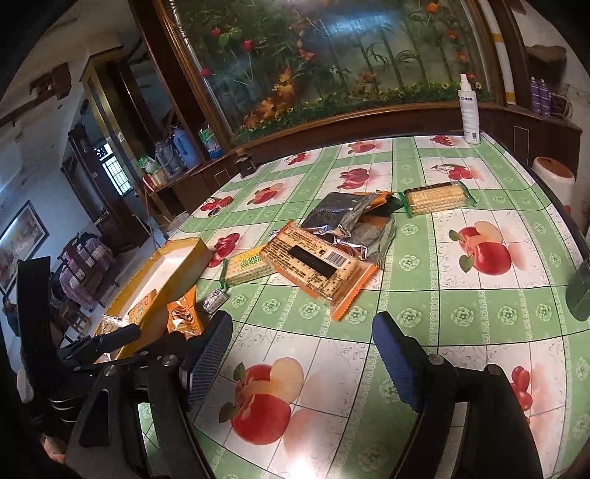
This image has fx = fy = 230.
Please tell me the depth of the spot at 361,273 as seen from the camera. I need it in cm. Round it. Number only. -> 23
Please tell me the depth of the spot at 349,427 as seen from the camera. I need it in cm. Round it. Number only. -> 13
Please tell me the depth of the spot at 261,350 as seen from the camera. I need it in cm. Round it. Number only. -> 21
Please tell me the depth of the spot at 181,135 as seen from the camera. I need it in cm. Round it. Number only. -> 141
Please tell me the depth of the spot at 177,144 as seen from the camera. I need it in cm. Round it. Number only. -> 145
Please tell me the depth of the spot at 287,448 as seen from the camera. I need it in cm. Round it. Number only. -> 13
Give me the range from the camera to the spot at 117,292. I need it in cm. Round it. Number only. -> 231
